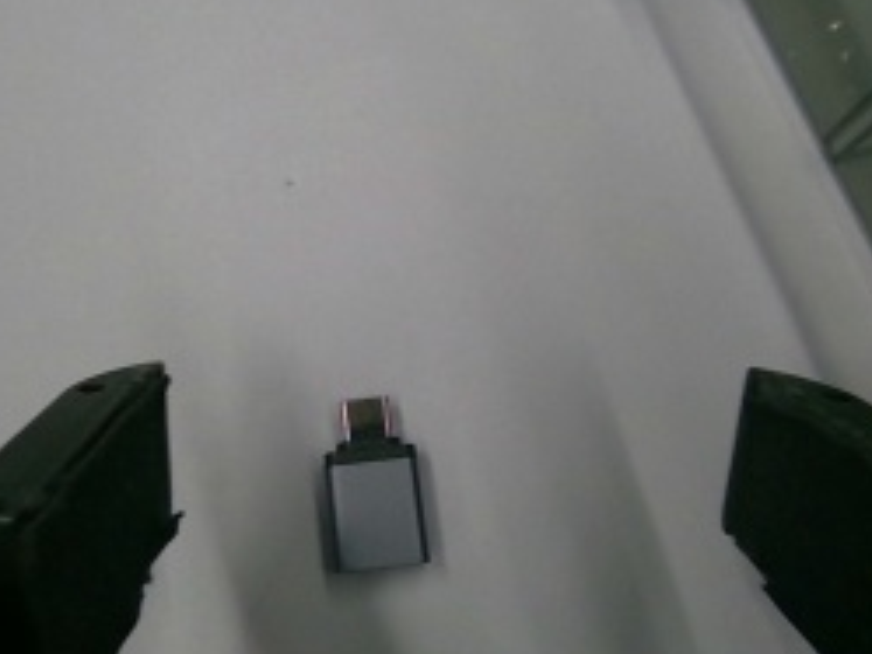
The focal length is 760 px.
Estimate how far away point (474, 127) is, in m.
0.14
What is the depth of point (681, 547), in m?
0.12
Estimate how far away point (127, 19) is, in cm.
14.7
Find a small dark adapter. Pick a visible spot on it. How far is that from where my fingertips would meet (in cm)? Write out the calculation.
Where the fingertips would meet: at (433, 393), depth ~ 11.2 cm
Small dark adapter: at (372, 505), depth ~ 11.5 cm
Ahead = object depth - fingertip depth = 11.5 - 11.2 = 0.3 cm
Right of the fingertips ~ -0.9 cm
Down from the fingertips ~ 1.7 cm
Total distance = sqrt(ahead**2 + right**2 + down**2) = sqrt(0.3**2 + (-0.9)**2 + 1.7**2) = 1.9 cm
